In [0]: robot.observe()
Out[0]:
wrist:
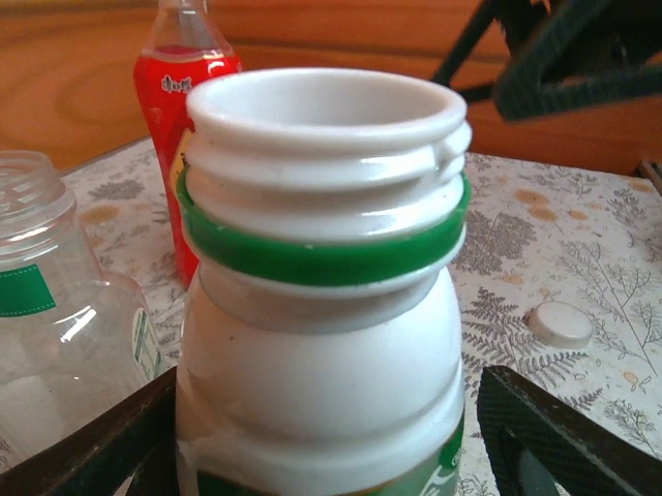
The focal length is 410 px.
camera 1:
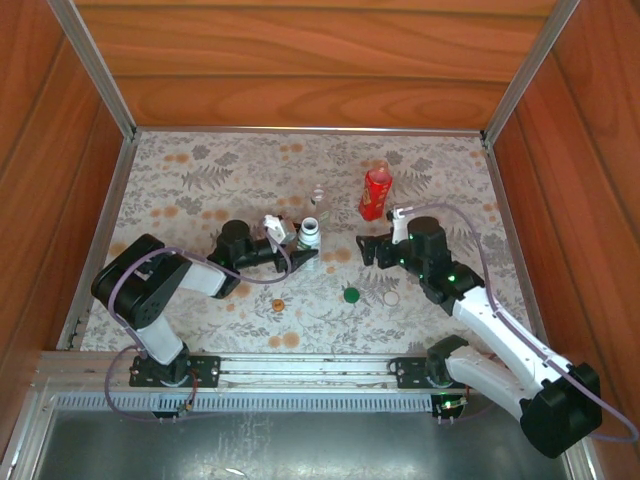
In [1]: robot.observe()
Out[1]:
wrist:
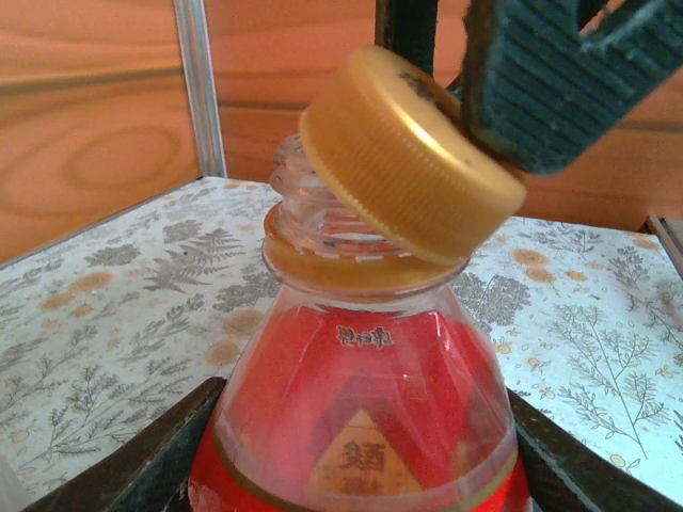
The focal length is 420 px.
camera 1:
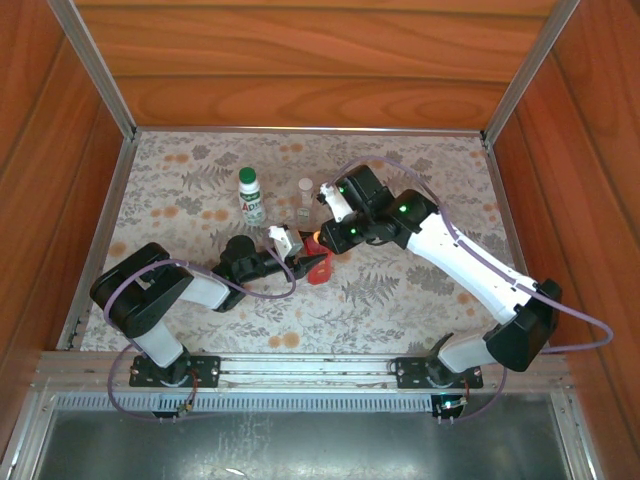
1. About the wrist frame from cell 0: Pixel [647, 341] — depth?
approx. 0.287 meters
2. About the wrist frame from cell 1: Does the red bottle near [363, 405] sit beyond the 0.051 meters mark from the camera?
yep
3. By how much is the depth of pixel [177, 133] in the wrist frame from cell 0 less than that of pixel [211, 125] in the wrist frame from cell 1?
0.526 meters
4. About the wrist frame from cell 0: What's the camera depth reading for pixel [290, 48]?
approx. 0.673 meters
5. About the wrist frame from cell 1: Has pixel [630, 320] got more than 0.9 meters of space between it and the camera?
nope
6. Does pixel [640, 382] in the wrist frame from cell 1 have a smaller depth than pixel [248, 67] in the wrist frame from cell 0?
yep
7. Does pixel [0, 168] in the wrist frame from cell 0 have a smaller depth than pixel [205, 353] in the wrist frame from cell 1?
yep
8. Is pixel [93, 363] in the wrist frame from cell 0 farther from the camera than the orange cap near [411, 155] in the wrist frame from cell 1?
yep
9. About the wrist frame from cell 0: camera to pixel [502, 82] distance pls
approx. 0.136 meters
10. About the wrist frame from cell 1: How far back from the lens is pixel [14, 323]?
approx. 0.379 meters
